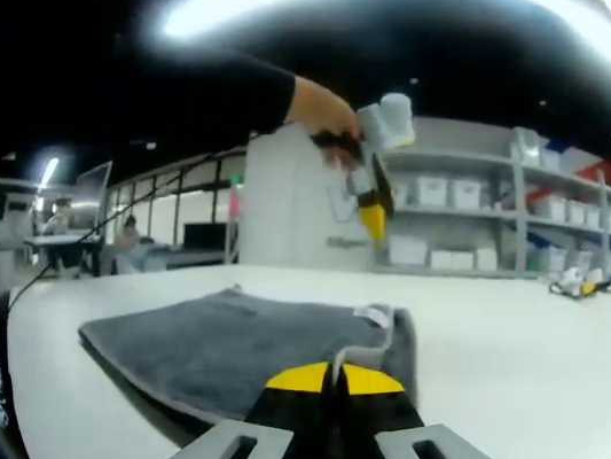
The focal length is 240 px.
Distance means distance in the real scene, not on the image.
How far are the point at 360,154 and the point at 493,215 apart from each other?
214.5 cm

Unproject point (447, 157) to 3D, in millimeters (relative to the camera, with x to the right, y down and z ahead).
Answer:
(1357, -739, 2015)

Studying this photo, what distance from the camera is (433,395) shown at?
0.466 ft

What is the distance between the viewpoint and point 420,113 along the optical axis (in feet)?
8.382

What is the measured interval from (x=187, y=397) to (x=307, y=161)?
3.039 meters

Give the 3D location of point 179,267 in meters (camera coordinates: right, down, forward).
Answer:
(-1.342, 0.370, 2.307)

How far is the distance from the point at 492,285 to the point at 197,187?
466.3 centimetres

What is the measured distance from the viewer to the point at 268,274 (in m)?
0.944

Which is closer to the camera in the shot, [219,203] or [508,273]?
[508,273]

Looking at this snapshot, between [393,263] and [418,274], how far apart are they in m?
0.277

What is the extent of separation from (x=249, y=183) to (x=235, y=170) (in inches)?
45.53

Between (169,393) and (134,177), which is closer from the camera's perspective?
(169,393)

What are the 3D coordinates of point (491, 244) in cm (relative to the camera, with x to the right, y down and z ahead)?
(211.5, 12.4, 219.8)

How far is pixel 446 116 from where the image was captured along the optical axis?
8.062ft

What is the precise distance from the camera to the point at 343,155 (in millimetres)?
341

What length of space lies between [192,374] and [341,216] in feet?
9.016

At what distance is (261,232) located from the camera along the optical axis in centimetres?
301.1

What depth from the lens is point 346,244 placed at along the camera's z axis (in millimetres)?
2796

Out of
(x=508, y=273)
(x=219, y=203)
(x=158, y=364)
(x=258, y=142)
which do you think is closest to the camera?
(x=158, y=364)

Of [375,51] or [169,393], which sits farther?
[375,51]

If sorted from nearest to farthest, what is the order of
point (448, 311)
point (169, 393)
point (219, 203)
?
point (169, 393) → point (448, 311) → point (219, 203)

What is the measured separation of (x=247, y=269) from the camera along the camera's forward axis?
3.645ft

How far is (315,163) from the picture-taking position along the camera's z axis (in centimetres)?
297.9
